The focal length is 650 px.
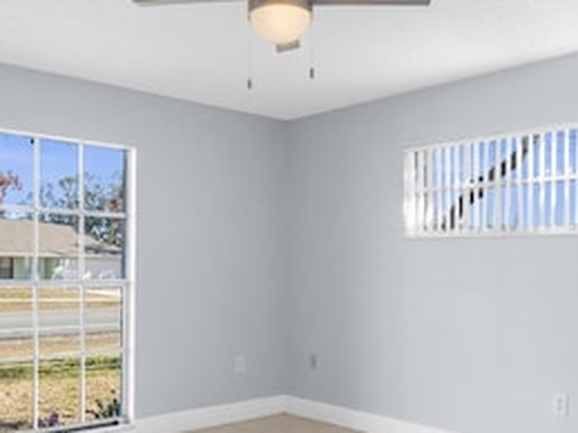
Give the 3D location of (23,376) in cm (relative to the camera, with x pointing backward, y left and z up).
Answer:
(-610, 257, -155)

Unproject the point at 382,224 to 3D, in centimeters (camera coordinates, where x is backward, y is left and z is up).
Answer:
(-531, -75, -7)

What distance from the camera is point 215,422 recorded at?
5.37 metres

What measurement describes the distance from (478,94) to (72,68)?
9.40ft

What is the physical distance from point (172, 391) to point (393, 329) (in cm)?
184

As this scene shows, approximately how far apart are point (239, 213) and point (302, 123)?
3.36ft

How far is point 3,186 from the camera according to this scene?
472cm

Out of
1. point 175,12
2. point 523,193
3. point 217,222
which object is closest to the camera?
point 175,12

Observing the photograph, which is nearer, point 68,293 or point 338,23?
point 338,23

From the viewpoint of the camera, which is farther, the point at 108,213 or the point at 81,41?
the point at 108,213

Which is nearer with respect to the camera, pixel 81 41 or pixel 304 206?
pixel 81 41

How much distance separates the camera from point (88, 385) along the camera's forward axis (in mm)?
5237

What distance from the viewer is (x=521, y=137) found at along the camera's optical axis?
14.8ft

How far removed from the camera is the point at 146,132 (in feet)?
16.9

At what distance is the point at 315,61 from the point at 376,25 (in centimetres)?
72

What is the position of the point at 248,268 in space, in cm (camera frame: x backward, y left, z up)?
(-577, 37, -48)

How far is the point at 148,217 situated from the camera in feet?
16.8

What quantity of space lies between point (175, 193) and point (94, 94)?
3.25 feet

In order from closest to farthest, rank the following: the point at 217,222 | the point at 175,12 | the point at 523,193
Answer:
1. the point at 175,12
2. the point at 523,193
3. the point at 217,222

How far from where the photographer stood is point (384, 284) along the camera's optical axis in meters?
5.25

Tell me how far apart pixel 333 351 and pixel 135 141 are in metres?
2.42

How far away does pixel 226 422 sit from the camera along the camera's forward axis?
544cm

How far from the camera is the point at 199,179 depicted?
5.47 metres
